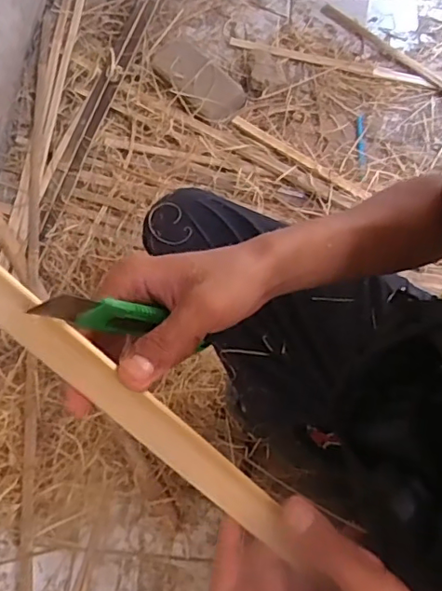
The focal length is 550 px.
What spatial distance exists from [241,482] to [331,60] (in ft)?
3.498

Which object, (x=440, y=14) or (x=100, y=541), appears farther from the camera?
(x=440, y=14)

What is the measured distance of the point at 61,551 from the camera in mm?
958

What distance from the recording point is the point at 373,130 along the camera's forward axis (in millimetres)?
1106

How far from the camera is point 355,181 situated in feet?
3.437

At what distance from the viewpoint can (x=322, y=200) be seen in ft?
3.429

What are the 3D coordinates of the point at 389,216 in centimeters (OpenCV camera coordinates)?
(14.5, -6.8, 46.1)

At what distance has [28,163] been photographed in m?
1.123

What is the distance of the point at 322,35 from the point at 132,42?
1.403 ft

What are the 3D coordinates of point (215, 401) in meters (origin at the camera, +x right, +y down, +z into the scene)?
(-0.008, 0.175, 0.956)

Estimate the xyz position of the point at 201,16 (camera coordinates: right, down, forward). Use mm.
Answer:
(-47, -655, 1235)

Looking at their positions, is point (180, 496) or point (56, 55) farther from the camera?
point (56, 55)

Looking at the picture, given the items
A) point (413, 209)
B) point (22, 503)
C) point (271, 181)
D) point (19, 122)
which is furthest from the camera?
point (19, 122)

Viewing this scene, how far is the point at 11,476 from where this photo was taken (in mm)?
965

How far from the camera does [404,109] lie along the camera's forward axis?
1.116 m

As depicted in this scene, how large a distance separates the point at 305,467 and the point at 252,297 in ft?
1.993

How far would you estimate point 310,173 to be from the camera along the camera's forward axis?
106.0 centimetres

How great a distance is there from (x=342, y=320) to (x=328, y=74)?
0.726m

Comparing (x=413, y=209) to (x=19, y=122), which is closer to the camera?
(x=413, y=209)

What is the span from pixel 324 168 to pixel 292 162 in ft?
0.210

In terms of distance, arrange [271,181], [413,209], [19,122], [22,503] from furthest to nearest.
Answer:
[19,122], [271,181], [22,503], [413,209]

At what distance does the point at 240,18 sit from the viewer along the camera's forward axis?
1.224 m

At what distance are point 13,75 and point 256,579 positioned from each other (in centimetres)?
116.0
